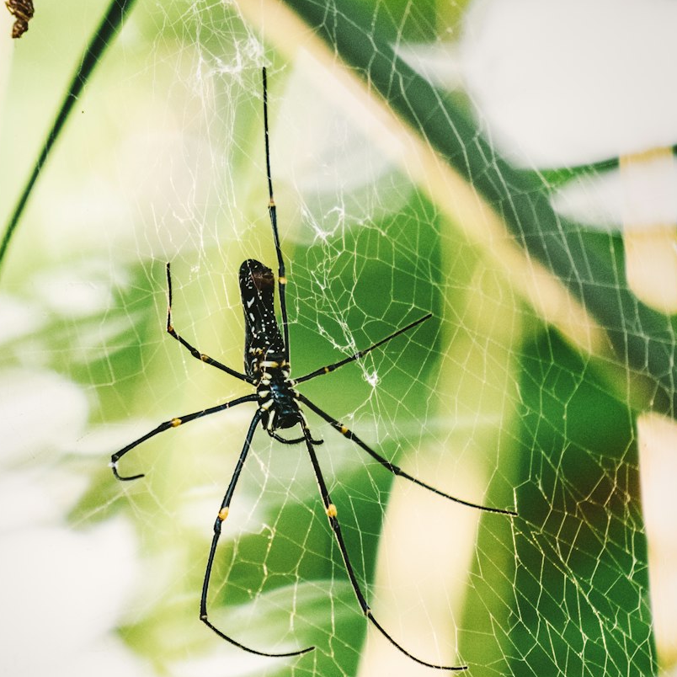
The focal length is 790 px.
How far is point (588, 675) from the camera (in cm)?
19.4
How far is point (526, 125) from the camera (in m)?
0.200
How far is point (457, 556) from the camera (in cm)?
19.6
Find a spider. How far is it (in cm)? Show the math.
Location: (283, 407)
Edge pixels: (263, 72), (311, 645)
Apparent span = √((311 − 263)² + (645 − 72)²) = 575 px
Actual span ≈ 12.5 cm
Distance from the camera = focal length × actual span ÷ apparent span = 790 × 12.5 ÷ 575 = 17.2 cm
